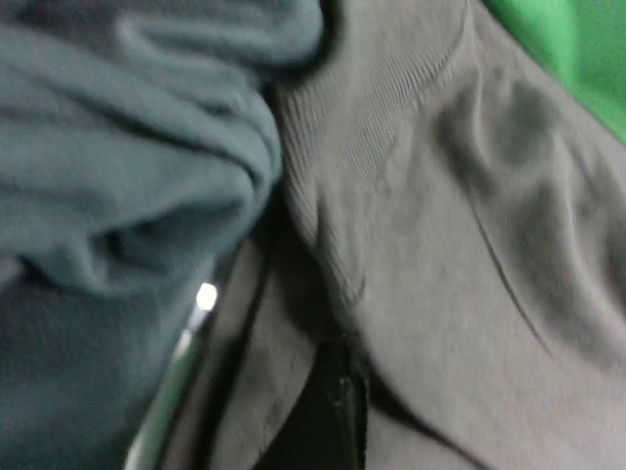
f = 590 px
1. Depth reading at the spot at pixel (199, 78)? No need to be exact.
86 mm
2. Depth reading at the spot at pixel (258, 436)? No need to be exact.
134 mm
3. Depth reading at the spot at pixel (336, 297)? No need to be exact.
136 mm
4. Depth reading at the spot at pixel (507, 288)? No need to be exact.
191 mm
5. Depth reading at the spot at pixel (565, 77)? No need to be exact.
229 mm
6. Depth reading at the spot at pixel (326, 249)? No need to be exact.
130 mm
